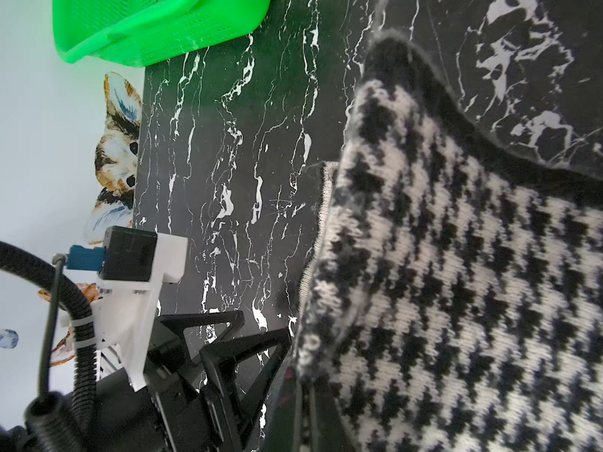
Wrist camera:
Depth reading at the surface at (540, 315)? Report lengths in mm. 135
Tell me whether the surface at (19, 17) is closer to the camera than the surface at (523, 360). no
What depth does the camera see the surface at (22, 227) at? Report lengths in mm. 415
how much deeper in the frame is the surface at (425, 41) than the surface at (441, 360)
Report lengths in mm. 76
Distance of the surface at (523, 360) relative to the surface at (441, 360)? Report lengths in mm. 53
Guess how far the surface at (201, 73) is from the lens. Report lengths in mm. 354
